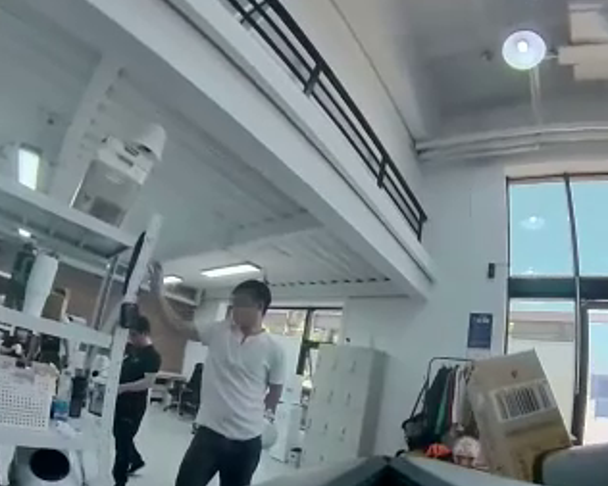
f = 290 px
The point at column 547, row 191 sits 3.3 m from the camera.
The point at column 585, row 160 sits 2.8 m from the camera.
The point at column 480, row 248 sits 3.3 m from the camera.
The point at column 574, row 333 sits 2.3 m from the camera.
The point at column 603, row 285 sits 2.3 m from the camera.
The point at column 174, row 141 sits 2.2 m from the camera.
